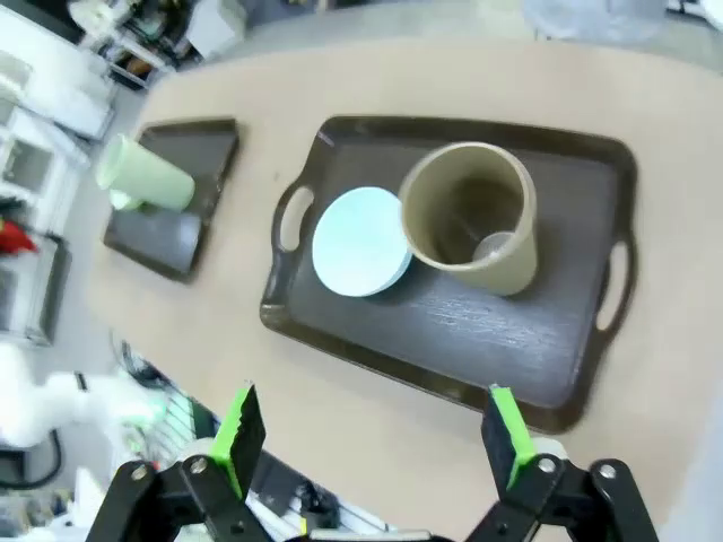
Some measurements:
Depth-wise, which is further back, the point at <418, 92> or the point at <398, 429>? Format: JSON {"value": "point at <418, 92>"}
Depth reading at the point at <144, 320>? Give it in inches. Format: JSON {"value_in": 27.3}
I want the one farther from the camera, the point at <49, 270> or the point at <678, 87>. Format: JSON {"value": "point at <49, 270>"}
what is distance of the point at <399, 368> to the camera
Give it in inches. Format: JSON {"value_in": 16.3}
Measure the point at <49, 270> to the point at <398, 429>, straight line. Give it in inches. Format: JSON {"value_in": 170.6}
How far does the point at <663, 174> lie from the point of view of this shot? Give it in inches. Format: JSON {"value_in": 12.7}
